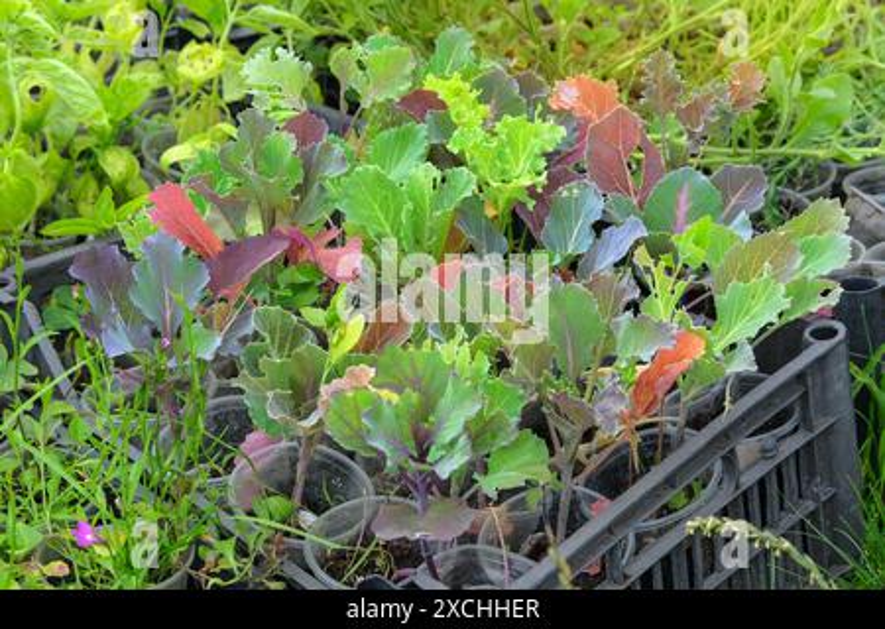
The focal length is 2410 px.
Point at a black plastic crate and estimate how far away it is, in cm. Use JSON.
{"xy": [754, 492], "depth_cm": 156.8}
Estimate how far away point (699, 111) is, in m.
1.75
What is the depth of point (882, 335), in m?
1.79
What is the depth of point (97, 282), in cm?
157.1
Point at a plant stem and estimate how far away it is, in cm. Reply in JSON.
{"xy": [421, 512], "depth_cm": 145.9}
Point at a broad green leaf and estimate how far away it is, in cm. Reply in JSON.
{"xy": [423, 523], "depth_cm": 144.4}
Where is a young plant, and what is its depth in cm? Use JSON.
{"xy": [437, 439], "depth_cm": 142.6}
